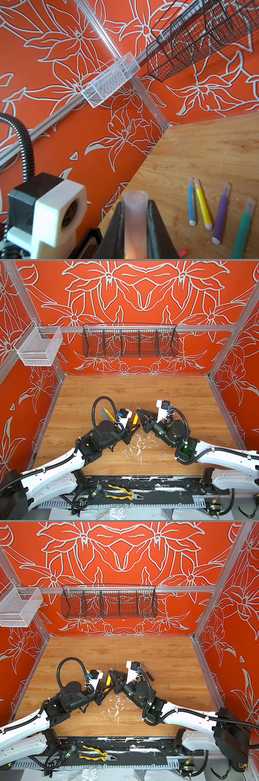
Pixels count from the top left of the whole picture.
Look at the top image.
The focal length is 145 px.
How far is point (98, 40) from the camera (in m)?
0.75
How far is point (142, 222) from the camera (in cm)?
7.6
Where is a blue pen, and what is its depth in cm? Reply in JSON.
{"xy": [191, 202], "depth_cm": 39.3}
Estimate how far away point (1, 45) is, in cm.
53.4
